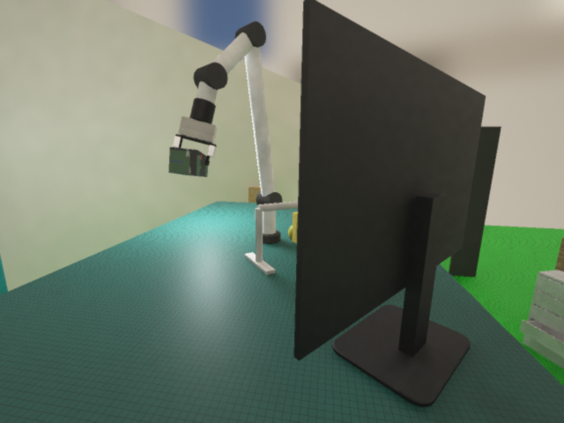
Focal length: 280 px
| the monitor at x=376, y=204 observed depth | 0.35 m. |
| lens-to-spot at pixel x=440, y=314 distance | 0.61 m. |
| depth reading for the spot at pixel x=86, y=233 | 2.41 m. |
